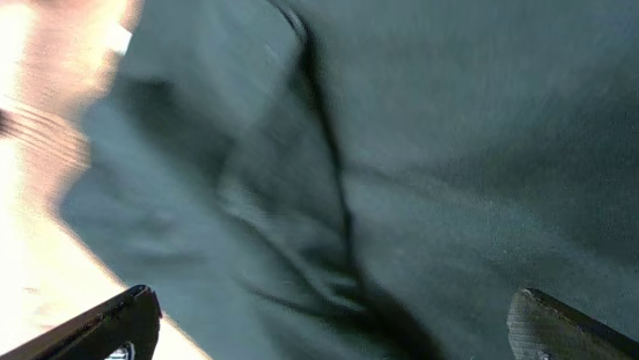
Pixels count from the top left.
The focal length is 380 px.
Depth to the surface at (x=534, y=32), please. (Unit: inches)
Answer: approx. 5.3 inches
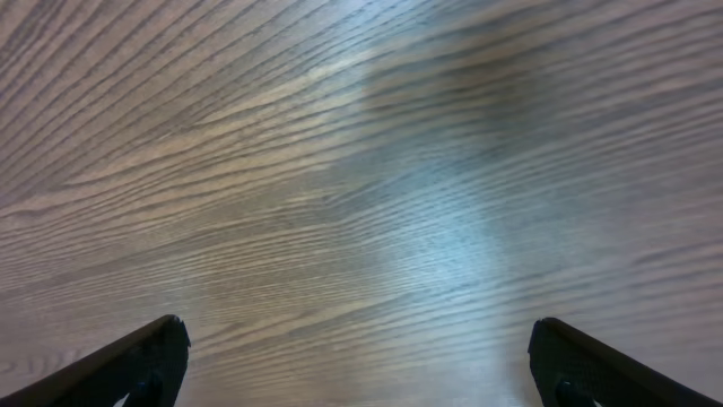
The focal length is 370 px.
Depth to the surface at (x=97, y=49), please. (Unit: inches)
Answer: approx. 8.6 inches
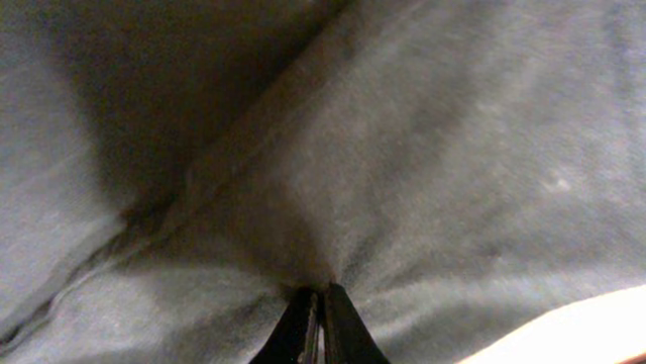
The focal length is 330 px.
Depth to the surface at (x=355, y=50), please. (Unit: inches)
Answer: approx. 3.0 inches
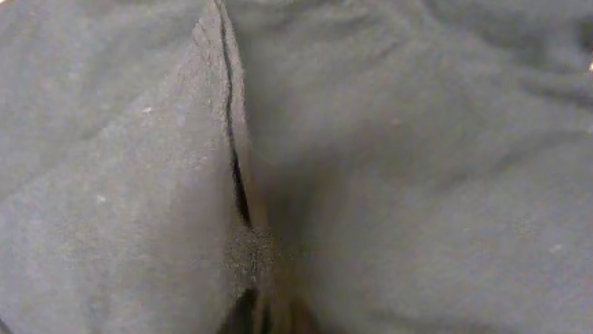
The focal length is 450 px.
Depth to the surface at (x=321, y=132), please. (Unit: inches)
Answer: approx. 8.2 inches
